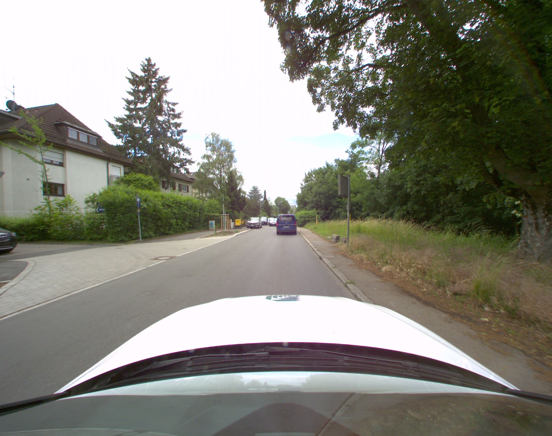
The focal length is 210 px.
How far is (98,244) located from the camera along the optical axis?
41.9 feet

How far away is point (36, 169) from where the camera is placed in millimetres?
17174

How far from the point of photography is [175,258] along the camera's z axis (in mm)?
8070

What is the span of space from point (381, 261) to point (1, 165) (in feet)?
91.6

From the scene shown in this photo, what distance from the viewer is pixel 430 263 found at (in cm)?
446

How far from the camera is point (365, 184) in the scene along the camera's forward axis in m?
24.4

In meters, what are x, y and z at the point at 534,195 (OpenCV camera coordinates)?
(6.49, -0.52, 5.27)

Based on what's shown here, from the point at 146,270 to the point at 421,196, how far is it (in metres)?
20.5

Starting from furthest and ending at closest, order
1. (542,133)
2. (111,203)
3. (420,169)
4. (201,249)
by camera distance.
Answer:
1. (420,169)
2. (111,203)
3. (201,249)
4. (542,133)

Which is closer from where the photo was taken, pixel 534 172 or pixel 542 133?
pixel 542 133

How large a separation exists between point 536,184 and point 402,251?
11.2ft

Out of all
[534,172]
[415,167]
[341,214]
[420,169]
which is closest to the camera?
[534,172]

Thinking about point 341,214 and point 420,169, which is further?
point 341,214

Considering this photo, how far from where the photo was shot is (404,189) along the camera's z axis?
59.8 ft

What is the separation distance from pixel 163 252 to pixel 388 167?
10.7 meters

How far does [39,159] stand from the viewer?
1727 cm

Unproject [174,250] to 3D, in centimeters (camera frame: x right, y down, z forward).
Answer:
(-523, 162, 1023)

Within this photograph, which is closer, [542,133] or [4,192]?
[542,133]

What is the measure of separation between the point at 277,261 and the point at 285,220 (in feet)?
35.8

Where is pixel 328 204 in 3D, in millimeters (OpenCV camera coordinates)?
(8072, -2022, 33932)

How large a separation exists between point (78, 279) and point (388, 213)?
70.9ft

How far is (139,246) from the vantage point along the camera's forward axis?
37.7ft

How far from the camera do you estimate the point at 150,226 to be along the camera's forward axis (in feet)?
50.3
